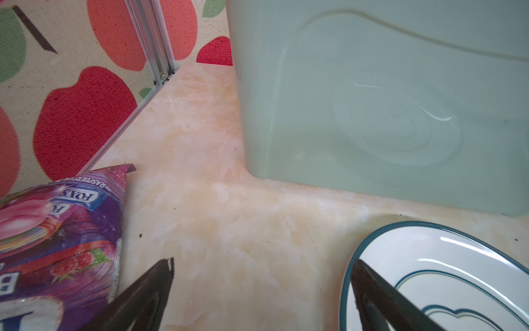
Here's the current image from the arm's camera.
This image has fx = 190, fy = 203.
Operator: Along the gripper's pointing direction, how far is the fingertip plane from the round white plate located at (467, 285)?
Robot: 2.9 centimeters
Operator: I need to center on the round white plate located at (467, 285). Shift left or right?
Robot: Right
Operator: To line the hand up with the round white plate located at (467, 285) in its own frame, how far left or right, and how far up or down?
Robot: Right 16.7 centimeters / down 6.3 centimeters
